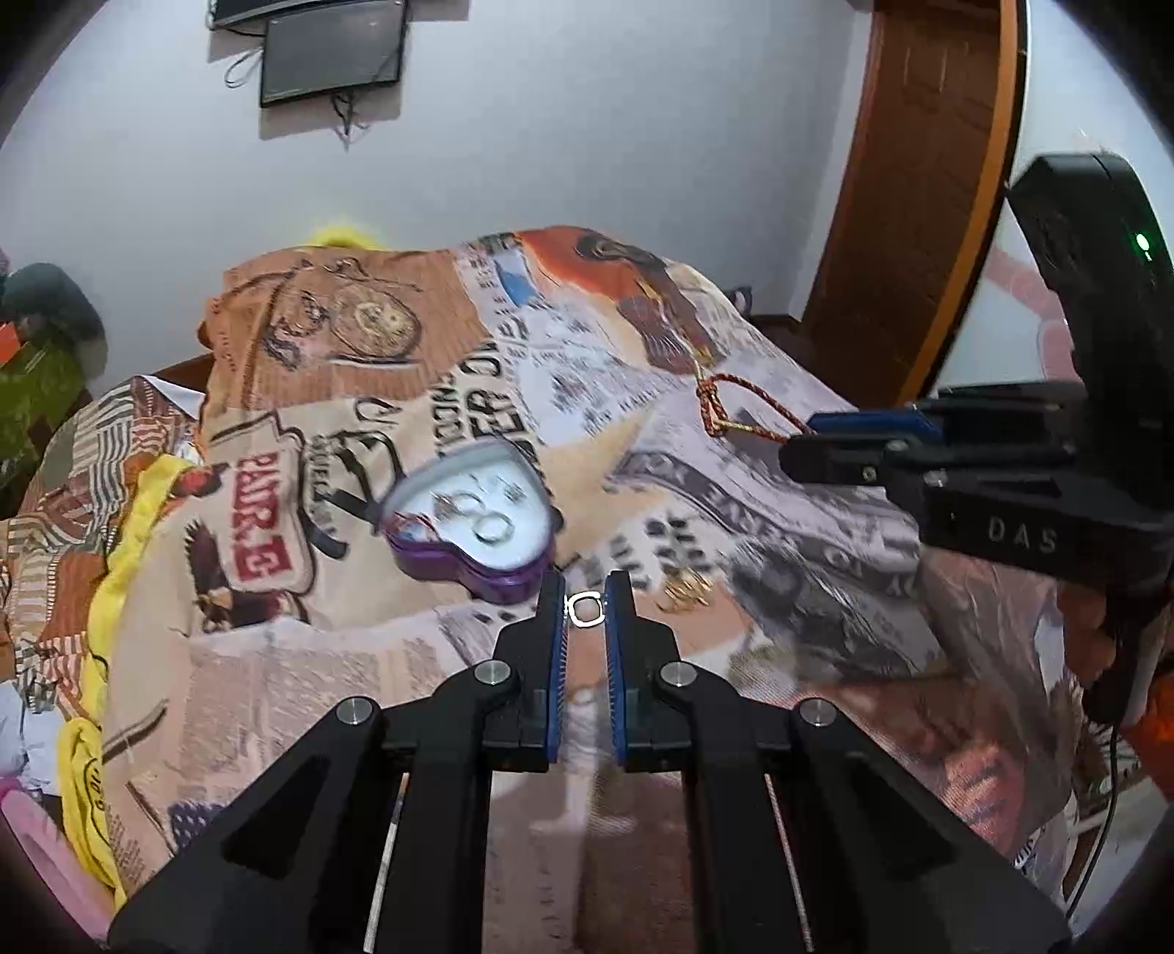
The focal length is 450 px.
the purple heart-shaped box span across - 97 millimeters
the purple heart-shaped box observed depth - 246 millimeters
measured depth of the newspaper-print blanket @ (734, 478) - 276 millimeters
